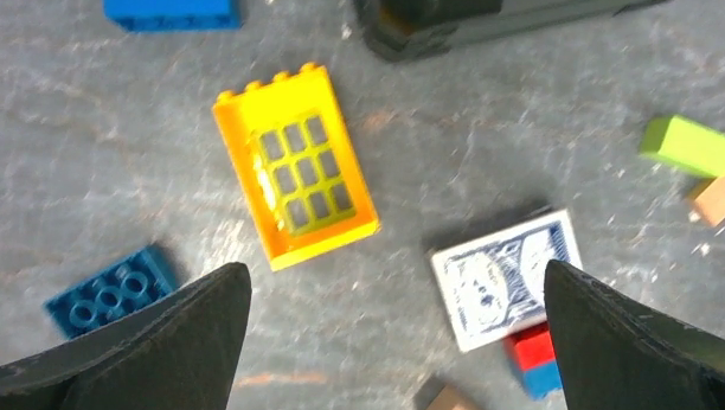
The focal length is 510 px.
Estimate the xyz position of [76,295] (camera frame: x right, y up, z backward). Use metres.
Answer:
(-0.161, -0.051, -0.299)

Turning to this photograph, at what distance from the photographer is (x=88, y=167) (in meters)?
0.310

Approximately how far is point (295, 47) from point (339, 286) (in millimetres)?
148

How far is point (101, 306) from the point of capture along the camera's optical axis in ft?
0.979

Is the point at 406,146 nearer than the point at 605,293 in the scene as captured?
No

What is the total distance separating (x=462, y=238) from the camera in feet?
1.075

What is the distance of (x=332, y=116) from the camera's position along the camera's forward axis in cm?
29.2

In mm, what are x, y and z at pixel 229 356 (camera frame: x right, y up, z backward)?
(-34, -39, -135)

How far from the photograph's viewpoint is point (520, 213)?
12.93 inches

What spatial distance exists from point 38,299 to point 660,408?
337 millimetres

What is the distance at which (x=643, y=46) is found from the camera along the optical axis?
32.4 cm

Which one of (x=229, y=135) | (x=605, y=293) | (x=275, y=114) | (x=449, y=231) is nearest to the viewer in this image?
(x=605, y=293)

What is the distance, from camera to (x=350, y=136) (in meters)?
0.318

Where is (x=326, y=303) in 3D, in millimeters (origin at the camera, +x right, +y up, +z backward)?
(-22, -62, -326)

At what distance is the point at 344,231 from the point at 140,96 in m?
0.144

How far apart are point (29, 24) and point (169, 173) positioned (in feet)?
0.366

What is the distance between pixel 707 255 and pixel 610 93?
0.443ft

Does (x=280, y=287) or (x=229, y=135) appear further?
(x=280, y=287)

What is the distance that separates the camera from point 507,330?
12.40 inches

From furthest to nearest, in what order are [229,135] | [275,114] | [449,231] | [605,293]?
1. [449,231]
2. [275,114]
3. [229,135]
4. [605,293]

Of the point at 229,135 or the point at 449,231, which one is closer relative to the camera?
the point at 229,135

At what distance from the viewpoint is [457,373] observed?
1.099 feet

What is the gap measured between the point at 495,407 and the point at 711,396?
0.297 metres
